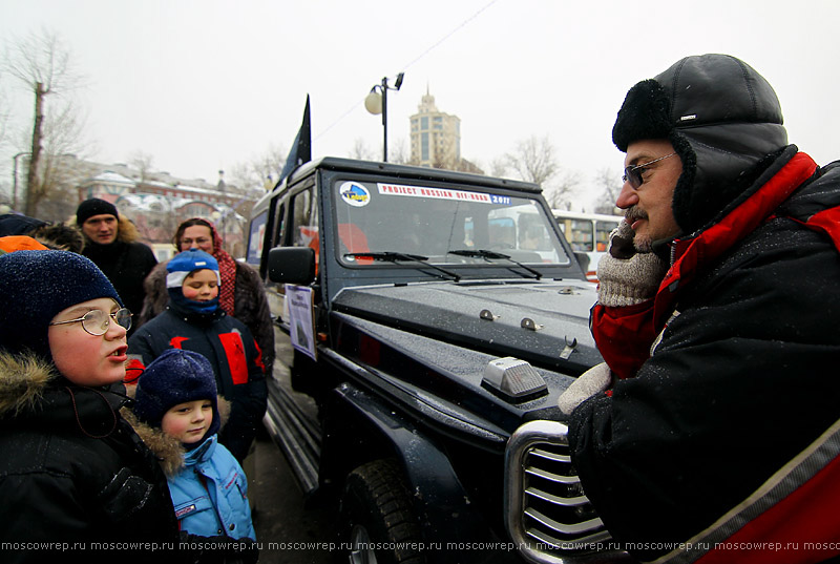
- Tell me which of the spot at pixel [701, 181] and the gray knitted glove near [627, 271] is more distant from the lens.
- the gray knitted glove near [627, 271]
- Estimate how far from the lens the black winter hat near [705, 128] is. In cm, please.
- around 88.9cm
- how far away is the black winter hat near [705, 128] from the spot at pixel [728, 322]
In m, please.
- around 0.346m
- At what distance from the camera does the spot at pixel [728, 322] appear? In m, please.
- around 0.772m
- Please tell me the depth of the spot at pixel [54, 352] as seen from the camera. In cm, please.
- around 104.9cm
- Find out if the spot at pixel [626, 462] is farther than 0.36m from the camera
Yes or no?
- yes
